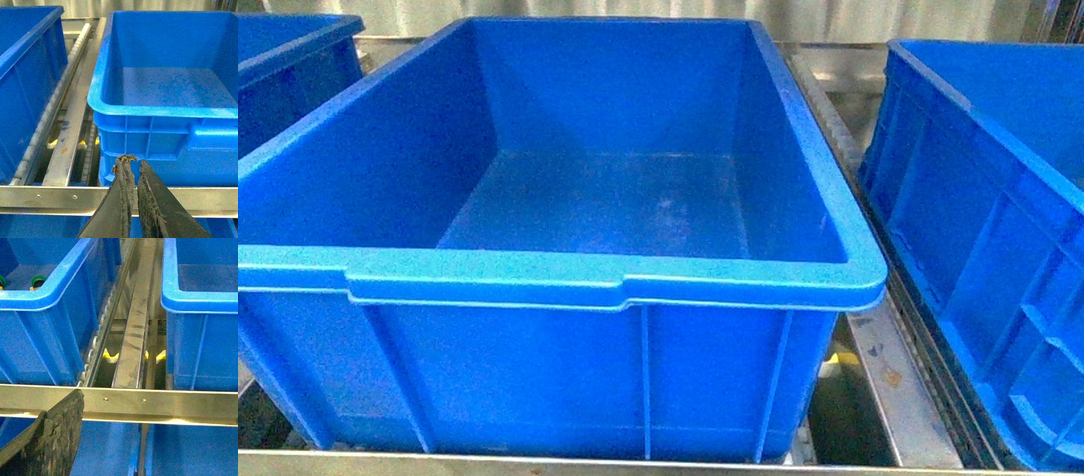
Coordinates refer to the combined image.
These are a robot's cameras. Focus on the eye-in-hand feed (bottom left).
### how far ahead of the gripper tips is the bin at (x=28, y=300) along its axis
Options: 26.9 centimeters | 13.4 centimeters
13.4 centimeters

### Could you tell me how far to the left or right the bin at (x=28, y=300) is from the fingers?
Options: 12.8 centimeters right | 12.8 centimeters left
12.8 centimeters left

